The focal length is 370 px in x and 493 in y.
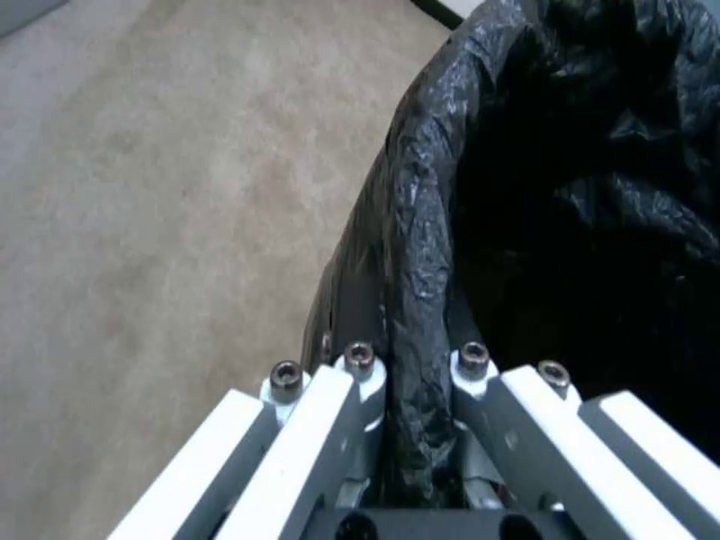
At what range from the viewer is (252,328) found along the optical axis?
49.0cm

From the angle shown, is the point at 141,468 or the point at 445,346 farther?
the point at 141,468

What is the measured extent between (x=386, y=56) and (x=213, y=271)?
2.480ft

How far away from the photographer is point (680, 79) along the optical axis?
162mm

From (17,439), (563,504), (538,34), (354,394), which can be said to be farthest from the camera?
(17,439)

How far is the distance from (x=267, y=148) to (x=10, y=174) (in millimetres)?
346

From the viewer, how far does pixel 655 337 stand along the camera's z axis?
0.714 ft

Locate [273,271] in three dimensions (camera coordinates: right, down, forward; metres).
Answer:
(-0.131, 0.003, 0.545)

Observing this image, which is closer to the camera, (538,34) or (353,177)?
(538,34)

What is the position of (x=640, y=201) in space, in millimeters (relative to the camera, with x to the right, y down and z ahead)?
(152, -27, 198)

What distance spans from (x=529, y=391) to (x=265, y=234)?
0.530 metres

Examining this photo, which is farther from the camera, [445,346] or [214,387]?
[214,387]

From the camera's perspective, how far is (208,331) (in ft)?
1.513

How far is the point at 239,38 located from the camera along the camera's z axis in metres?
0.770

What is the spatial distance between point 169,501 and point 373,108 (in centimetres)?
88.2

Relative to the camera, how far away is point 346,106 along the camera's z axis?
0.833 meters

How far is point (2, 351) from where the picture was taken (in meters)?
0.361

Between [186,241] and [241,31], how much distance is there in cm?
45.1

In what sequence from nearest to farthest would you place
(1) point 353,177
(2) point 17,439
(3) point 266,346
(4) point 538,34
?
(4) point 538,34 → (2) point 17,439 → (3) point 266,346 → (1) point 353,177

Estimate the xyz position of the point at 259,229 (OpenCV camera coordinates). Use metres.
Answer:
(-0.158, -0.046, 0.568)

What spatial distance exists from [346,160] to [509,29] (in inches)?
24.52

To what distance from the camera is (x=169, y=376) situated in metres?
0.417

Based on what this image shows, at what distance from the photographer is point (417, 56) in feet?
3.716
